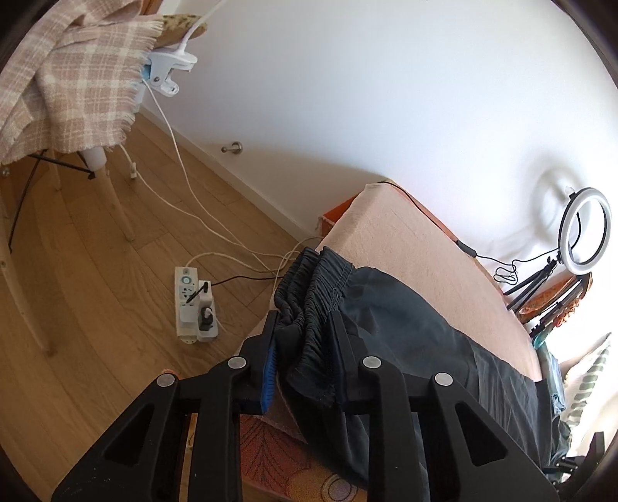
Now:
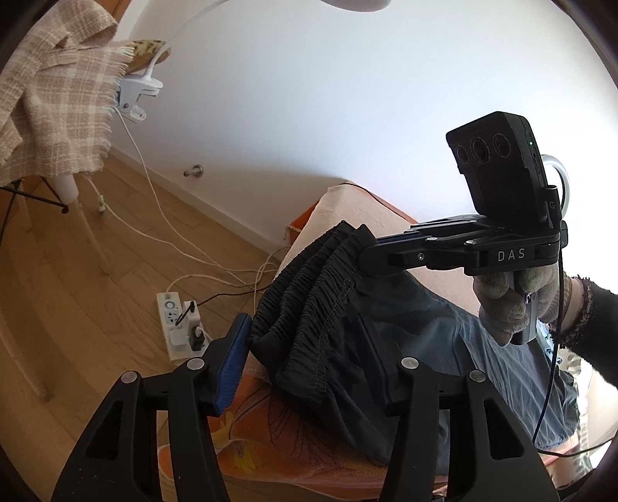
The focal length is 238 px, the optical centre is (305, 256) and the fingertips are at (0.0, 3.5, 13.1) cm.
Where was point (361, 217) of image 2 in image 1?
[394, 223]
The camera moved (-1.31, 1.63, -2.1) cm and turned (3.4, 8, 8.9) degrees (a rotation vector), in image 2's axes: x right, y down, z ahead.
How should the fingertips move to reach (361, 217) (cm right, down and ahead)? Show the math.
In image 1: (394, 223)
Lens distortion: too large to triangulate
Depth by eye ≈ 36.5 cm
Right of the camera ≈ 8.9 cm
Down from the camera ≈ -6.1 cm
Offset = (right, down, depth) - fingertips = (8.9, -6.1, 36.5) - (0.0, 3.5, 13.1) = (8.9, -9.6, 23.4) cm
Is that point where the fingertips would close? no
